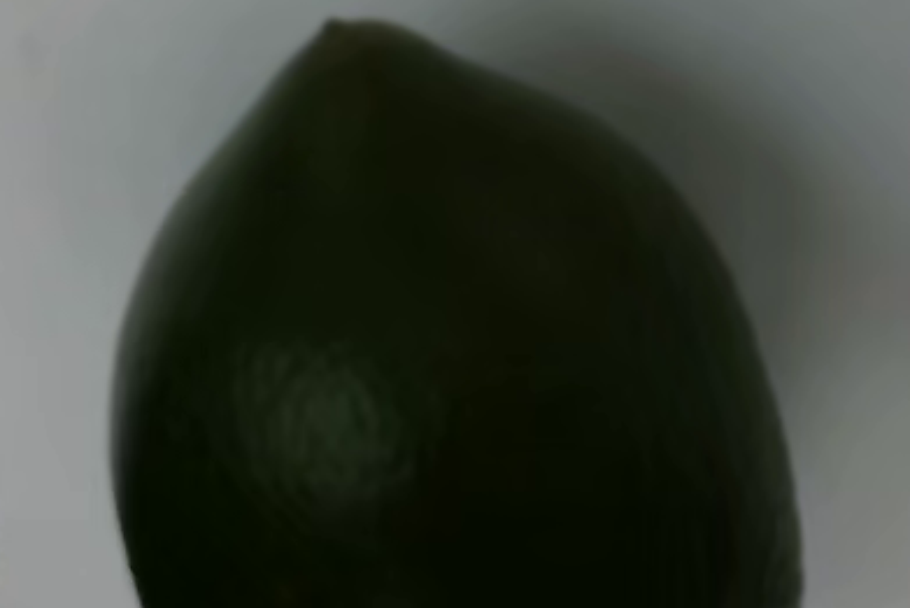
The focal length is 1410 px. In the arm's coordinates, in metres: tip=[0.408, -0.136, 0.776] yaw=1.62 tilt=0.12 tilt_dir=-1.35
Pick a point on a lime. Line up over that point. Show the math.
Lime: at (461, 392)
Going straight down, the gripper lands at: (495, 510)
Error right in the picture ≈ -0.002 m
Error up in the picture ≈ 0.018 m
Picture right, in the arm's axes = (cos(yaw), sin(yaw)) = (cos(1.62), sin(1.62)) = (-0.049, 0.999)
Picture up, in the arm's axes = (-sin(yaw), cos(yaw)) = (-0.999, -0.049)
Move = error right · picture right + error up · picture up = -0.002 · (-0.049, 0.999) + 0.018 · (-0.999, -0.049) = (-0.018, -0.003) m
Goal = tip + move = (0.408, -0.136) + (-0.018, -0.003) = (0.390, -0.139) m
Distance to move = √((-0.018)² + (-0.003)²) = 0.018 m
Lined up before moving (within 0.02 m)? 0.018 < 0.02, so yes
